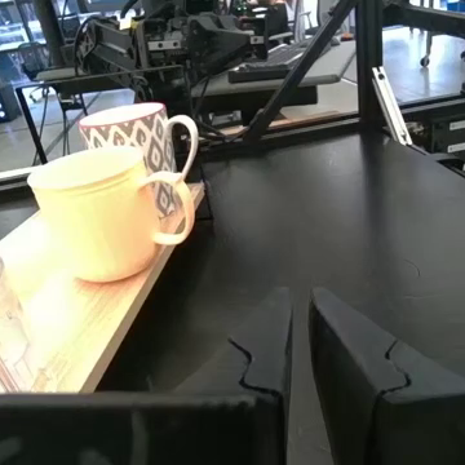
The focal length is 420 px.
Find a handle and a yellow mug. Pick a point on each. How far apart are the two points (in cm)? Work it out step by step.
Handle: at (173, 178), depth ≈ 30.7 cm
Yellow mug: at (96, 202), depth ≈ 29.2 cm
Offset across the image ≈ 5.4 cm
Depth offset = 30.7 - 29.2 = 1.5 cm
Total distance = sqrt(offset across the image^2 + depth offset^2) = sqrt(5.4^2 + 1.5^2) = 5.6 cm
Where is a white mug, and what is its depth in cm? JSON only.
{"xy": [131, 124], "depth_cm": 35.6}
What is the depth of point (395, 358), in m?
0.067
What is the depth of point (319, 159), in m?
0.651
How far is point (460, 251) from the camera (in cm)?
38.8
